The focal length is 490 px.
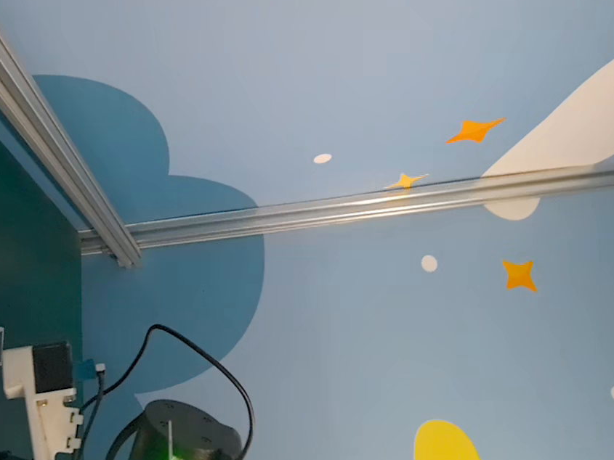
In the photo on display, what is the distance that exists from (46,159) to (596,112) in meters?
0.695

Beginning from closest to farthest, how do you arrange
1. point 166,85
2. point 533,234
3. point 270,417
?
point 166,85, point 270,417, point 533,234

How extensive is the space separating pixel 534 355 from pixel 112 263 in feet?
2.276

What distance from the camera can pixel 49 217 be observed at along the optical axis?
24.87 inches

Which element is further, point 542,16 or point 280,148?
point 280,148

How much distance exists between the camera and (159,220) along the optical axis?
33.07 inches

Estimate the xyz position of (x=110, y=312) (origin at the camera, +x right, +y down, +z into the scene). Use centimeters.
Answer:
(-34.5, 13.8, 79.9)

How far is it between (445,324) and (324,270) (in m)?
0.200

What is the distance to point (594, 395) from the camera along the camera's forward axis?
868mm

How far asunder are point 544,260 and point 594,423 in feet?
0.768

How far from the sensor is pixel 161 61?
0.473 m

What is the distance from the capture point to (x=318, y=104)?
0.611 m

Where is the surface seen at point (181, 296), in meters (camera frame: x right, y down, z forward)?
(-0.222, 0.111, 0.827)

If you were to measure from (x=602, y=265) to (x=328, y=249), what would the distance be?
0.417m

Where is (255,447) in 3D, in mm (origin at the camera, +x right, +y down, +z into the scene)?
(-86, 325, 771)

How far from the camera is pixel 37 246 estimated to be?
575 mm

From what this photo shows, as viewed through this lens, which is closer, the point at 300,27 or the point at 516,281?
the point at 300,27

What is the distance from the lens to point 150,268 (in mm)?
833

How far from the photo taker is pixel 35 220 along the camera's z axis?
1.895 ft

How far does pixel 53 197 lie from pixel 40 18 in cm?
34.1

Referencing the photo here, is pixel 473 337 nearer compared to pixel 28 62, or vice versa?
pixel 28 62

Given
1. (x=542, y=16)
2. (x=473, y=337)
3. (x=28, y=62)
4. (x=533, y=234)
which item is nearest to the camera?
(x=28, y=62)

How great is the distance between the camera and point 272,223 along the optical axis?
0.871 m
